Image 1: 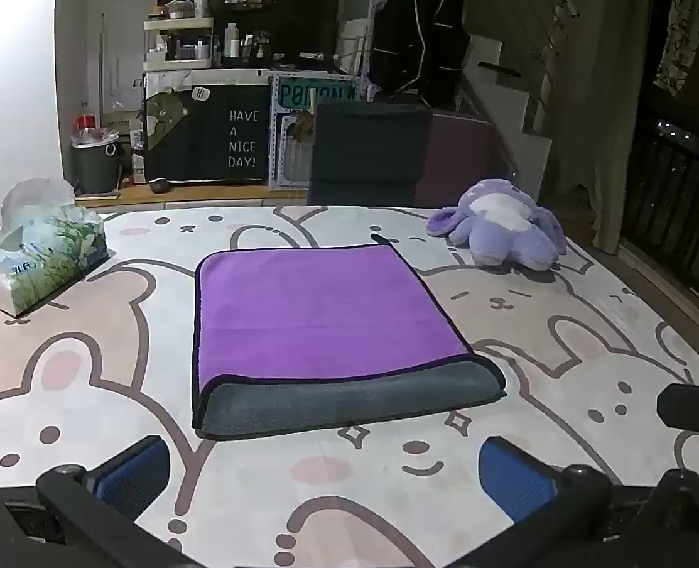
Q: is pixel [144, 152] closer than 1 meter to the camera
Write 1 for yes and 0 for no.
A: 0
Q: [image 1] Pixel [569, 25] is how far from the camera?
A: 2.16 meters
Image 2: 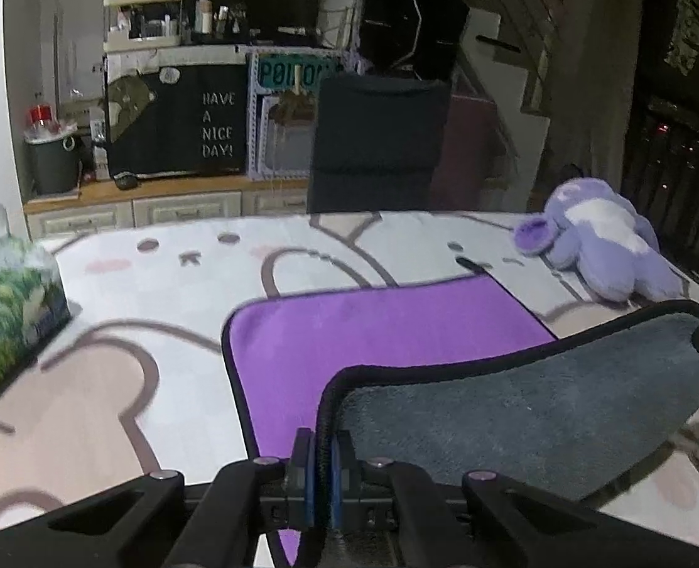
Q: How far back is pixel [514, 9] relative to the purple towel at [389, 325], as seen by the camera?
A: 1.53 meters
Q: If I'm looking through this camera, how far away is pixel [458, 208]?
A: 2.17 meters
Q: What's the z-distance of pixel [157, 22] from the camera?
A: 1.61 meters
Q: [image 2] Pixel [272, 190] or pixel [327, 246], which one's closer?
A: Pixel [327, 246]
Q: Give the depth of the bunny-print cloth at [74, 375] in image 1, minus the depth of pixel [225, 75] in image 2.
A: -1.39 meters
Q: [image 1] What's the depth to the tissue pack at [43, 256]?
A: 0.47 meters
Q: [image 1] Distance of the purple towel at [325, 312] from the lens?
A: 0.54 meters
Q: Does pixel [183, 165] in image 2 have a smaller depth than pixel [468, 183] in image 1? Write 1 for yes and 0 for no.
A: 1
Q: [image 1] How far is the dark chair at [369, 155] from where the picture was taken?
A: 1.44 meters
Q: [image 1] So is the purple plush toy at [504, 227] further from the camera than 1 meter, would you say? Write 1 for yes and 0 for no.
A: 0
